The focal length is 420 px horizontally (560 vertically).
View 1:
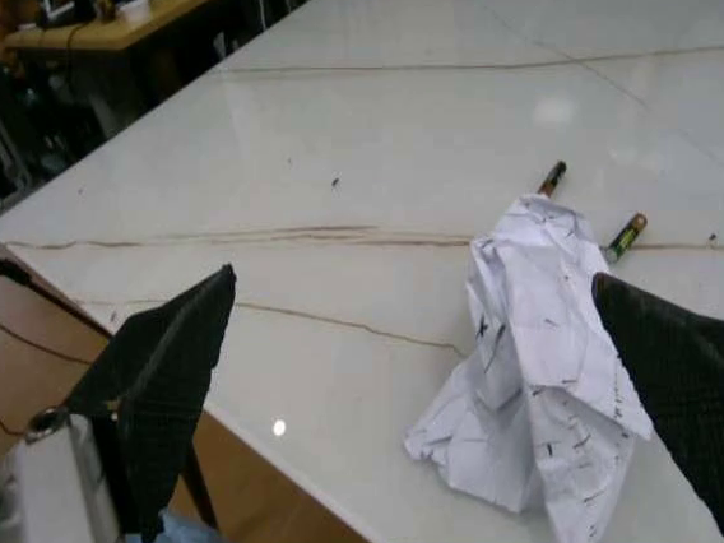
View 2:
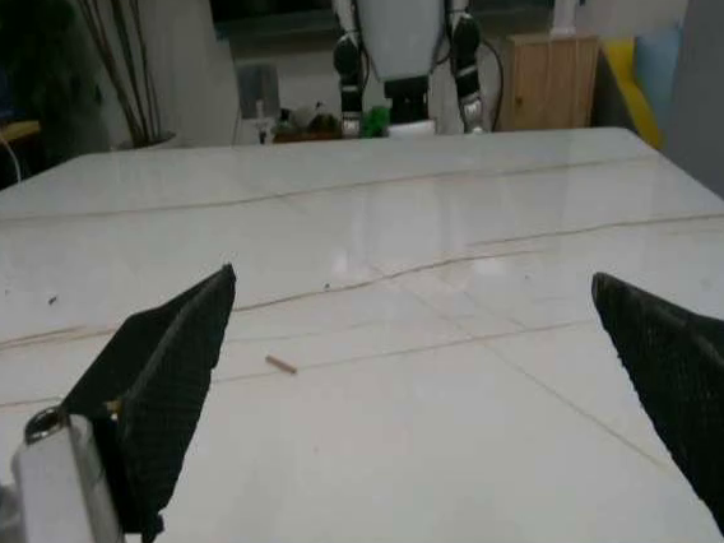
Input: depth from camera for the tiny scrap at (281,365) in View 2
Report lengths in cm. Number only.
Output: 38.4
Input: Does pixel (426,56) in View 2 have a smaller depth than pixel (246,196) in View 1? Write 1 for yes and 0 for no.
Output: 0
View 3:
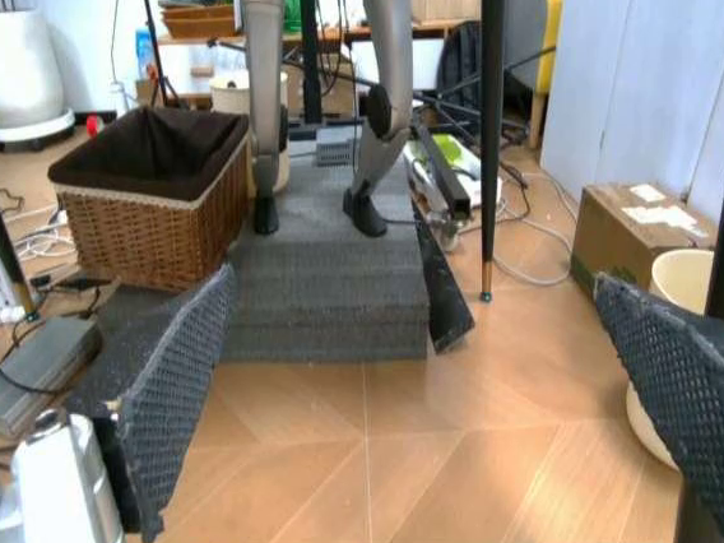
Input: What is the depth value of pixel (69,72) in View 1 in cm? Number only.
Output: 209.0
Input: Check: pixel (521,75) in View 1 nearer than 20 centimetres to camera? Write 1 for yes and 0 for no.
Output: 0
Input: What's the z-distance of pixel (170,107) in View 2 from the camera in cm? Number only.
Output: 291.9
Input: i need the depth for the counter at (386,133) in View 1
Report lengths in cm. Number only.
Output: 52.1
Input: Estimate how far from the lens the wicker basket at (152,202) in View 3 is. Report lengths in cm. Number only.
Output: 94.0
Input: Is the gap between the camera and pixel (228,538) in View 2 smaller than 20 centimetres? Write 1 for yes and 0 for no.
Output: 0
